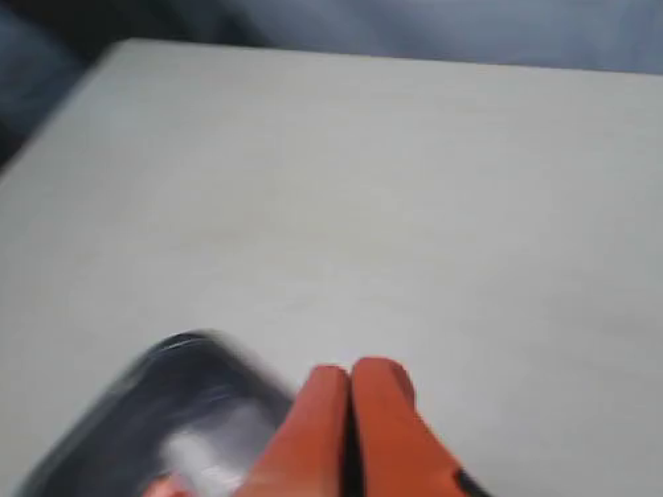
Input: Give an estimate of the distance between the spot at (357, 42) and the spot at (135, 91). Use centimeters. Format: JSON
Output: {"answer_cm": 23}
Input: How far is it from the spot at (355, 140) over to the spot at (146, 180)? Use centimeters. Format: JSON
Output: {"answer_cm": 20}
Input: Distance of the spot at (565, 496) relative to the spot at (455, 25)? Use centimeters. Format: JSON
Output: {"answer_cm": 35}
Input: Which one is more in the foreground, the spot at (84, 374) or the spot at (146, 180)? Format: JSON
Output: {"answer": "spot at (84, 374)"}
